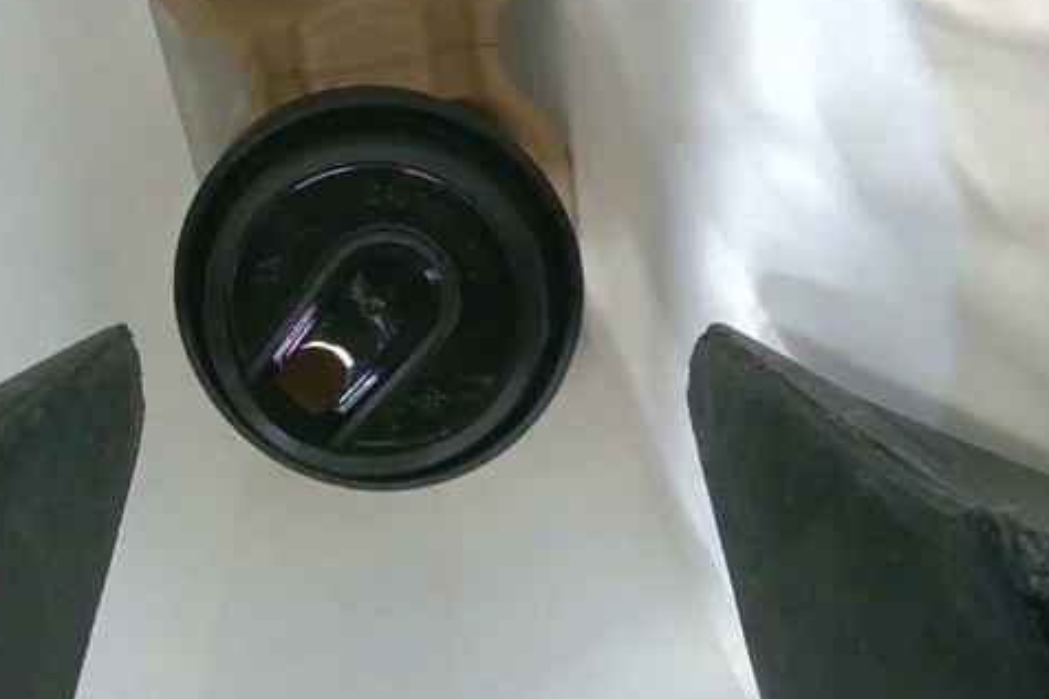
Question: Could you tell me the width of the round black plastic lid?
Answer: Somewhere near 8.9 centimeters.

